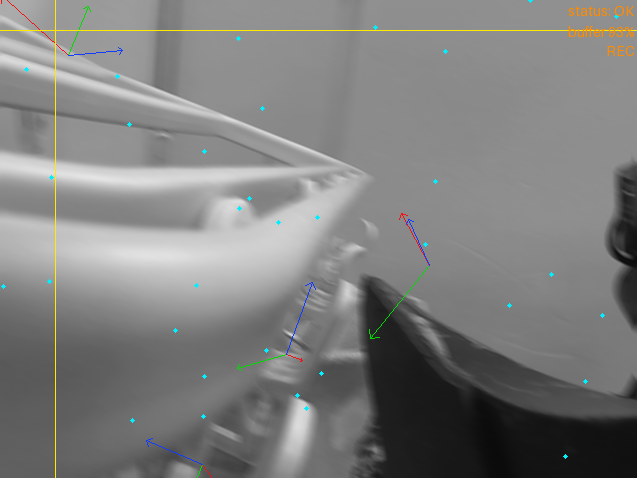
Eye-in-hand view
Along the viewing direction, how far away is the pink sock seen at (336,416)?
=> 22cm
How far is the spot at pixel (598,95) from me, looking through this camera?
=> 70cm
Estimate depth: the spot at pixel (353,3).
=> 49cm
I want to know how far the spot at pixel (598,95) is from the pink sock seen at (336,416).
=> 64cm
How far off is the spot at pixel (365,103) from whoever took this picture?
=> 74cm
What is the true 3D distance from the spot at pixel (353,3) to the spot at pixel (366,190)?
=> 32cm
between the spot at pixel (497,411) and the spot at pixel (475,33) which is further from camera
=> the spot at pixel (475,33)
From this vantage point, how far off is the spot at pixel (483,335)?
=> 79cm
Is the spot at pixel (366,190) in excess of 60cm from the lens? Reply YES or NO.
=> YES
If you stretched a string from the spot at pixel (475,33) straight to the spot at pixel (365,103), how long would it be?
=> 17cm
